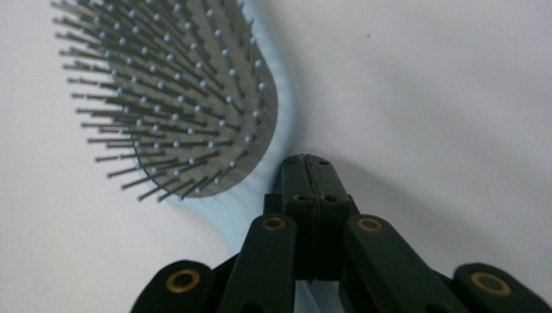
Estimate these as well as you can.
From the viewpoint of this photo, the hairbrush near <176, 98> is 9.8 centimeters away.
From the viewpoint of this photo, point <205, 260> is 11.3 centimeters away.
From the viewpoint of this photo, point <38, 268> is 13.6 centimeters away.
From the viewpoint of this photo, point <358, 149> is 10.9 centimeters away.
From the viewpoint of this photo, point <460, 205> is 9.9 centimeters away.
